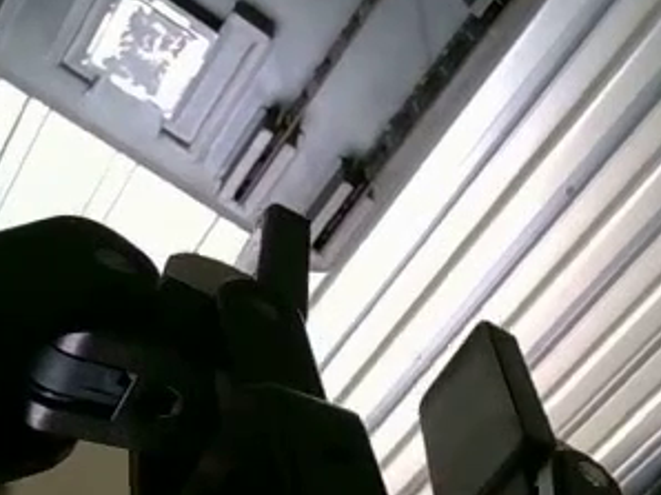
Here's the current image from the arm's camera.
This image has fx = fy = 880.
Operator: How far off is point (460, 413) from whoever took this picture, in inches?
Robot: 5.7 in
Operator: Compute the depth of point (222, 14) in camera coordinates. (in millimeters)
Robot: 333 mm
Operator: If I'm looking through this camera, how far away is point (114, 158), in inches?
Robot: 14.3 in
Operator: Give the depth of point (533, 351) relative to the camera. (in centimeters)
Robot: 39.7 cm
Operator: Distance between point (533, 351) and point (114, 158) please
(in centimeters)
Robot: 20.2 cm
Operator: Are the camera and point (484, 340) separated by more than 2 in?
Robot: yes
